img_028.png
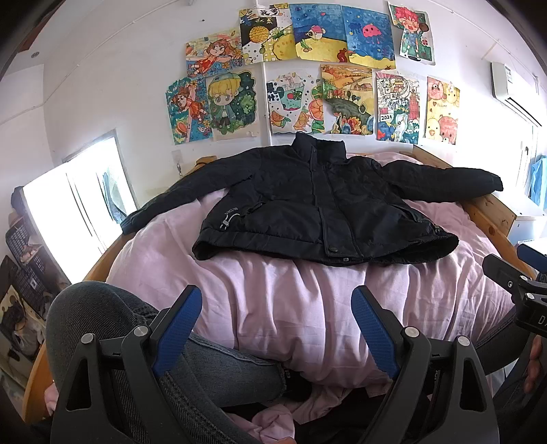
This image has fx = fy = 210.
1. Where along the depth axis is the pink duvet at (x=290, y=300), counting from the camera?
28.4 cm.
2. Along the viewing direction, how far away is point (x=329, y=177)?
68.9 cm.
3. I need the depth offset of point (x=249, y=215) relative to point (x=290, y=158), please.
-38.2 cm.
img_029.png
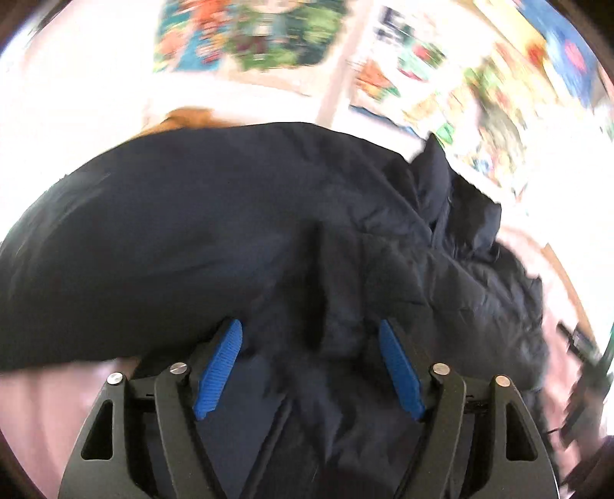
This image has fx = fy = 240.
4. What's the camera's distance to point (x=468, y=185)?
29.5 cm.
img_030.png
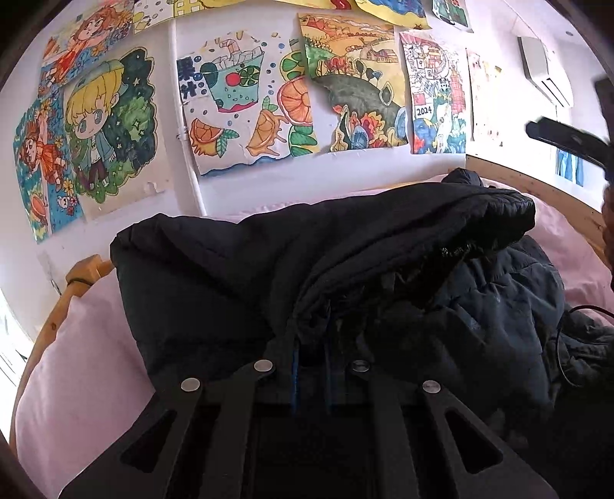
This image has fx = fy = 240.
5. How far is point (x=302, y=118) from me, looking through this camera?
42.9 cm.
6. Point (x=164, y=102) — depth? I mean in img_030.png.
31.8 cm.
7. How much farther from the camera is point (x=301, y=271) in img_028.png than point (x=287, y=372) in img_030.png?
23.3 cm.
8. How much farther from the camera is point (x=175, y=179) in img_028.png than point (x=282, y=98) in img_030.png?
74.3 cm.
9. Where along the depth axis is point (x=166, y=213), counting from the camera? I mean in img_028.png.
45.3 cm.
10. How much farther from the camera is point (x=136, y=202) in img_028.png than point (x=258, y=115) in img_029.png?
81.4 cm.
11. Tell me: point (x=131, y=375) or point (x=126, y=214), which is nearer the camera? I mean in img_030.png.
Point (x=131, y=375).
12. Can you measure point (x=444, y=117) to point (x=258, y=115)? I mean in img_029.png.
41.8 cm.
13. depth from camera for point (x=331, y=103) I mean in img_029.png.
42.0 cm.
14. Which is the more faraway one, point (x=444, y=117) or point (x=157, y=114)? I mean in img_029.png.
Point (x=157, y=114).
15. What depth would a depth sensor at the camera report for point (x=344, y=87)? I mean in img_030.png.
41.6 cm.
